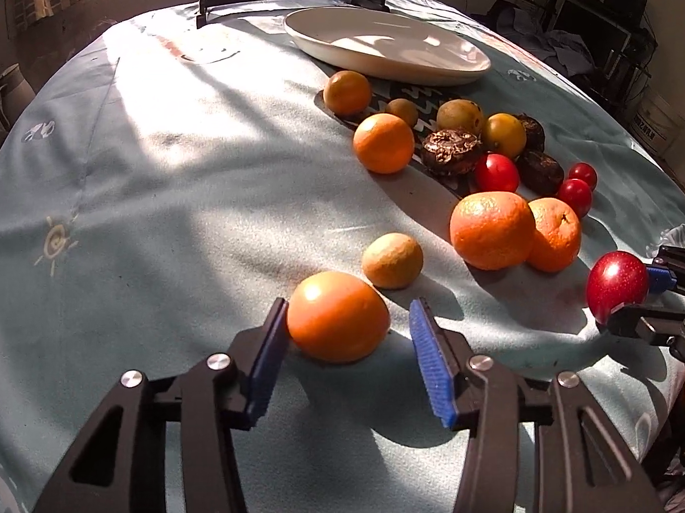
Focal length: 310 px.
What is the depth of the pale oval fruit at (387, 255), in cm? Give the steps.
Actual span ~ 2.6 cm
Endpoints: (373, 241), (413, 281)
Span in the image = sqrt((413 - 373)**2 + (281 - 241)**2) = 57 px
Depth = focal length * actual span / span in the image = 310 * 2.6 / 57 = 14.1 cm
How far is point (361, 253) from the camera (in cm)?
15.4
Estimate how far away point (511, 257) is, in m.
0.13
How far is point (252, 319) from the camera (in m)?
0.12
